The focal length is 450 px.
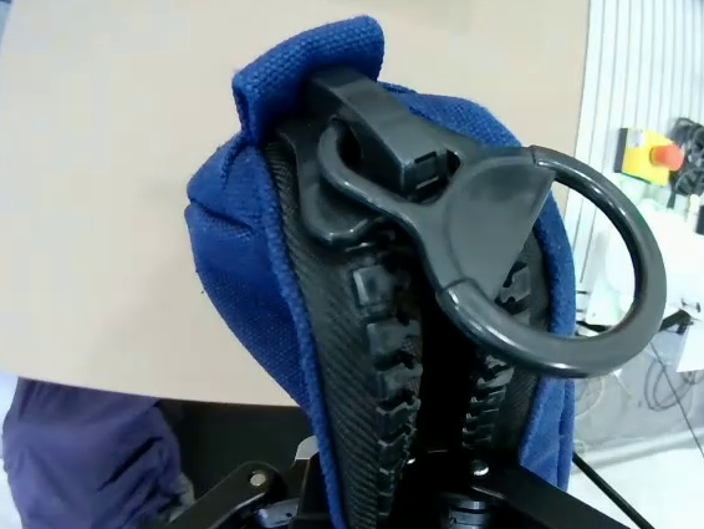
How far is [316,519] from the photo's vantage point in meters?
0.08

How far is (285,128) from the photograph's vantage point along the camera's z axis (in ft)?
0.27

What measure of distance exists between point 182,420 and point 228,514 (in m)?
0.96

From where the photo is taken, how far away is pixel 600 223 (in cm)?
61.2

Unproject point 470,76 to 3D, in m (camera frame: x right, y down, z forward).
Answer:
(0.114, -0.184, 0.403)

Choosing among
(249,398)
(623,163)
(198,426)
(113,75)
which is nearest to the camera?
(113,75)

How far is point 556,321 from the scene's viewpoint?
0.273ft

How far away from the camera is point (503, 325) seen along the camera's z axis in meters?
0.07

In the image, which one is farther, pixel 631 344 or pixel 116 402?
pixel 116 402

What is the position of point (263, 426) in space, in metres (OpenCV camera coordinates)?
(-0.200, 0.357, 0.945)

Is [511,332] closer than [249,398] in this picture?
Yes

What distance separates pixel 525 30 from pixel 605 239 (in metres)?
0.36

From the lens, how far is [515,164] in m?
0.08

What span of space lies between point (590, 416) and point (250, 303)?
6.733 feet

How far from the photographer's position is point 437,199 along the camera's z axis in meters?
0.07

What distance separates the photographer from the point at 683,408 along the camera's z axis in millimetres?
1913

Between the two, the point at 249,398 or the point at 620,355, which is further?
the point at 249,398

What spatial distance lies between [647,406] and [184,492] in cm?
207.3

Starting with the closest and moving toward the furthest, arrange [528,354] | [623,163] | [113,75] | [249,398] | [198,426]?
1. [528,354]
2. [113,75]
3. [249,398]
4. [623,163]
5. [198,426]

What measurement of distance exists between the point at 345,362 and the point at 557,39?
0.48 meters

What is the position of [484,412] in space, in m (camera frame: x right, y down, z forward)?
(0.027, 0.031, 0.087)

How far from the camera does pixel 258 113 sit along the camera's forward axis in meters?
0.08

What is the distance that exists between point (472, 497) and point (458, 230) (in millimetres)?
59
